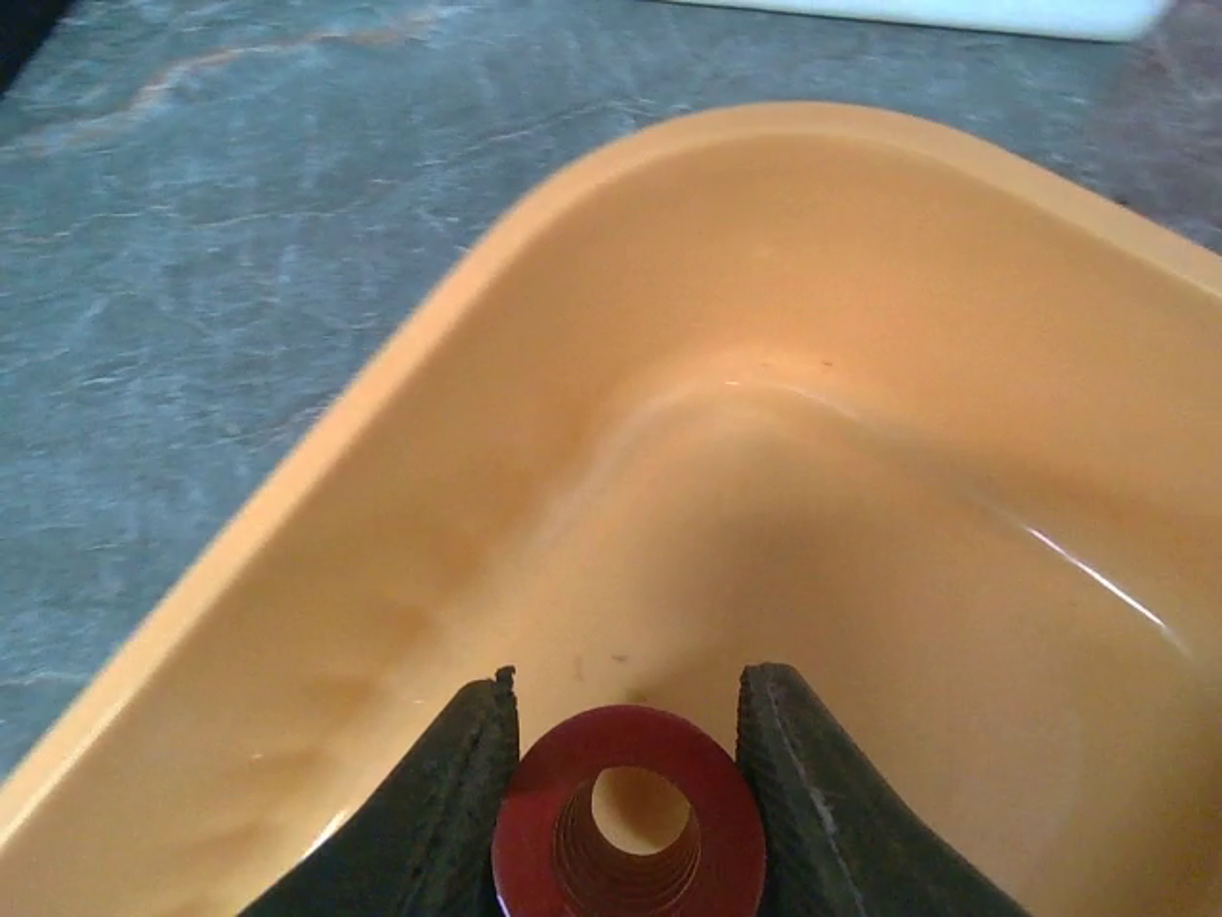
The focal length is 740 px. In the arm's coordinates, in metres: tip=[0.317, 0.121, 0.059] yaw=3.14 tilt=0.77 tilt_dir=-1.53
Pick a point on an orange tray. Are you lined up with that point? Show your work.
Orange tray: at (825, 390)
Where the gripper would land if lowered straight down: (612, 711)
Error right in the picture ≈ 0.041 m
Error up in the picture ≈ 0.060 m
Picture right, in the arm's axes = (cos(yaw), sin(yaw)) = (cos(3.14), sin(3.14)) = (-1.000, 0.002)
Picture up, in the arm's axes = (-sin(yaw), cos(yaw)) = (-0.002, -1.000)
Move = error right × picture right + error up × picture up = 0.041 × (-1.000, 0.002) + 0.060 × (-0.002, -1.000) = (-0.041, -0.060) m
New position = tip + move = (0.317, 0.121) + (-0.041, -0.060) = (0.276, 0.061) m
Distance to move = √((-0.041)² + (-0.060)²) = 0.073 m
Lined up (within 0.02 m)? 0.073 ≥ 0.02, so no
